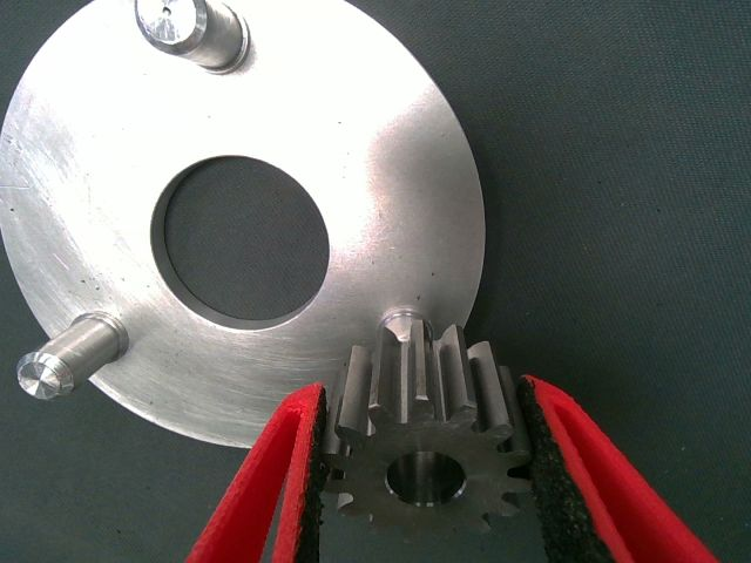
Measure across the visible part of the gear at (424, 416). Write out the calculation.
True size ≈ 4.2 cm
Endpoints: (420, 320), (430, 527)
Size in the image = sqrt((430 - 420)^2 + (527 - 320)^2) = 207 px
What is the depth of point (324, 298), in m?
0.14
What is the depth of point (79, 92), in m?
0.12
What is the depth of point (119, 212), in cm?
12.7
